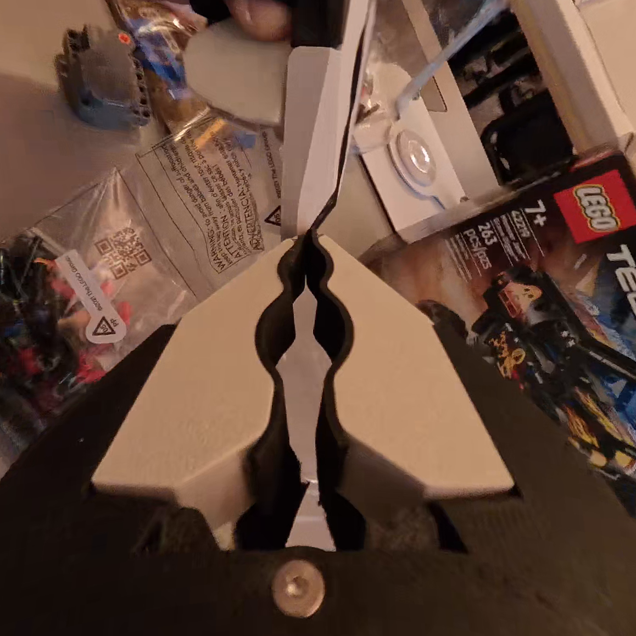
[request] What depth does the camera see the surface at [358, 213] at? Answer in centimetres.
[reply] 37.6cm
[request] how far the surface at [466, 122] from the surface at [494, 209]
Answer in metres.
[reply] 0.402m
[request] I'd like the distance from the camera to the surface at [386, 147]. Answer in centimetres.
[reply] 42.7cm
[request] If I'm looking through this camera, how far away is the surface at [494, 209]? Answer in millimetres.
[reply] 256mm
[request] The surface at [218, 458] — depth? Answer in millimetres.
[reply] 69mm
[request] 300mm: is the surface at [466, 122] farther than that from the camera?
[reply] yes
